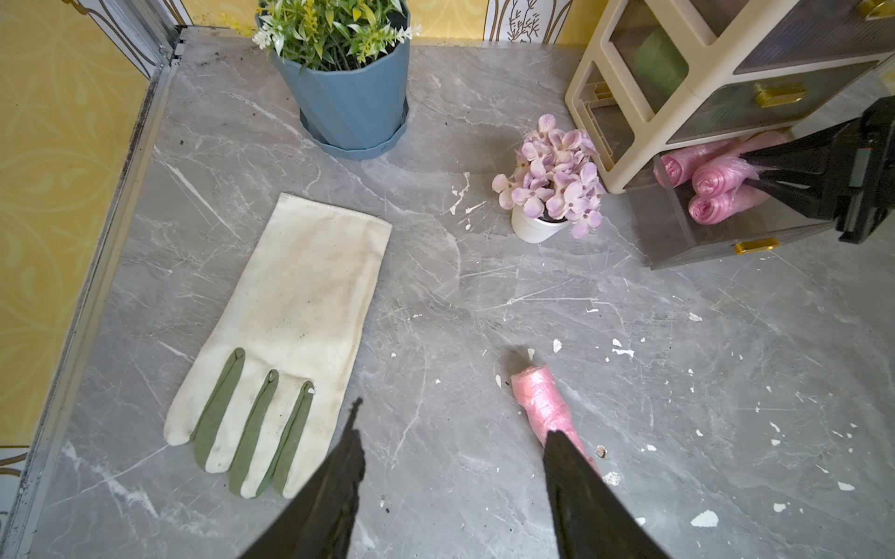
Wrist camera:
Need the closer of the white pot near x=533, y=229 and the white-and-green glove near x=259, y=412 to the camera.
The white-and-green glove is the nearer one.
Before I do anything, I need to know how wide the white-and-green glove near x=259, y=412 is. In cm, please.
It measures about 13.5 centimeters.
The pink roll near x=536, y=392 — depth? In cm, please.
Approximately 27.4 centimeters.
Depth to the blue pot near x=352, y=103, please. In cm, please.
Somewhere near 29.5 centimeters.
